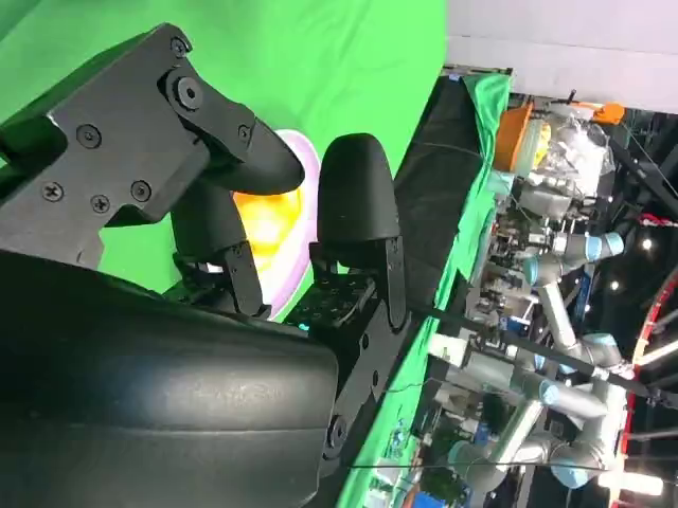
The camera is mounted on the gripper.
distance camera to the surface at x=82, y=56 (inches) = 8.1
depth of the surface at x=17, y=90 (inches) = 7.4
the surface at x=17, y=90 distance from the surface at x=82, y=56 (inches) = 1.4
